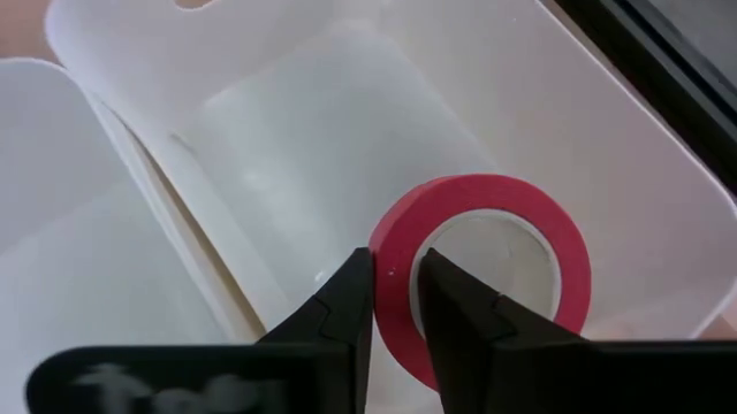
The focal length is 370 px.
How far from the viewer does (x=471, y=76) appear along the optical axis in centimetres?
18.8

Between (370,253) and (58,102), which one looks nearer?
(370,253)

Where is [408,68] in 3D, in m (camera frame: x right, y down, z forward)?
(0.022, -0.076, 0.202)

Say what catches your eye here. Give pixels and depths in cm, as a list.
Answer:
- white bin (344, 104): 19.9 cm

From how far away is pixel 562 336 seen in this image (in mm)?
61

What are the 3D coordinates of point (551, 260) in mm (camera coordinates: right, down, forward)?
(53, 15, 106)

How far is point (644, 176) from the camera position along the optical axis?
0.431 feet

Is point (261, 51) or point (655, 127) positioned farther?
point (261, 51)

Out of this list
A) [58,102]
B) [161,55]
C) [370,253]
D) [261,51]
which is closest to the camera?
[370,253]

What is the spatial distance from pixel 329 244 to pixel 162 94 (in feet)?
0.36

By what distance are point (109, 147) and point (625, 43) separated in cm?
25.8

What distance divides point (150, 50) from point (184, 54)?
0.057 feet

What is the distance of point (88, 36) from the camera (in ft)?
0.39

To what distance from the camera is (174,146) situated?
7.36 inches

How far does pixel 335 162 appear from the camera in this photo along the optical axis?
0.624 ft

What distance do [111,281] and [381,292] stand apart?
0.475 ft

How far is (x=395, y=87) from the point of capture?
0.20 meters

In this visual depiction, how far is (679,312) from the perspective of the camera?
0.12 m
